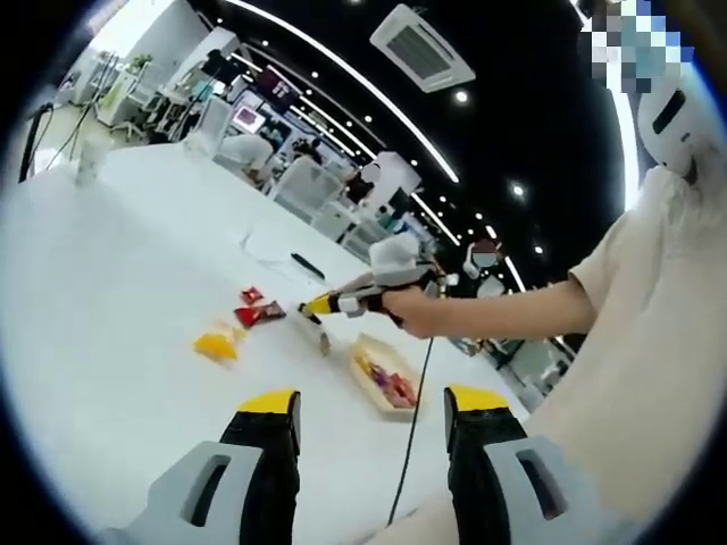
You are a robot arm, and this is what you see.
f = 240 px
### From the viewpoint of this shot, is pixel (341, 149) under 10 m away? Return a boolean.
True

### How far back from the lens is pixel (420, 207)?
Pixel (420, 207) sits about 5094 mm away.

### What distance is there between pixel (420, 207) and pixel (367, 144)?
2001 mm

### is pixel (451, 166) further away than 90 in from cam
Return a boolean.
True

